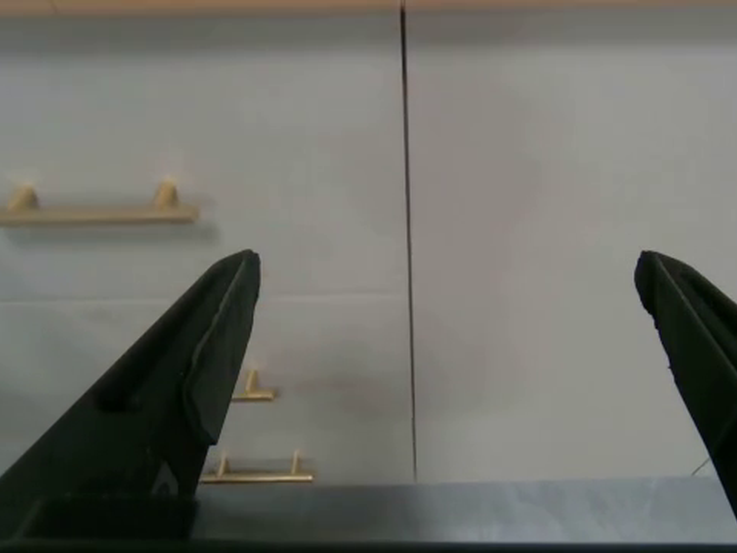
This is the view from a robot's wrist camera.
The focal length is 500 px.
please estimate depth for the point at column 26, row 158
About 0.337 m
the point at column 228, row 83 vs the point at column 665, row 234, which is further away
The point at column 665, row 234
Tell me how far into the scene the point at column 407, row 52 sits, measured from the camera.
About 0.275 m
